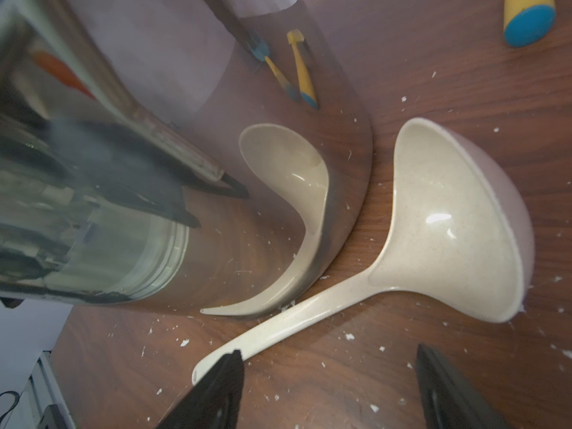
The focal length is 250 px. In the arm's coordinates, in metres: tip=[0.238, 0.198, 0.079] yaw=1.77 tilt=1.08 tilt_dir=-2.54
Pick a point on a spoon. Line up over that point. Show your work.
Spoon: pixel (434, 222)
Going straight down, the gripper lands at: (386, 364)
Error right in the image ≈ 0.044 m
Error up in the image ≈ 0.062 m
Image right, in the arm's axes = (cos(yaw), sin(yaw)) = (cos(1.77), sin(1.77)) = (-0.198, 0.980)
Image up, in the arm's axes = (-sin(yaw), cos(yaw)) = (-0.980, -0.198)
Move = error right · image right + error up · image up = 0.044 · (-0.198, 0.980) + 0.062 · (-0.980, -0.198) = (-0.069, 0.031) m
Goal = tip + move = (0.238, 0.198) + (-0.069, 0.031) = (0.169, 0.229) m
Length of the move = √((-0.069)² + 0.031²) = 0.076 m
Lined up to begin with (within 0.02 m)? 0.076 ≥ 0.02, so no
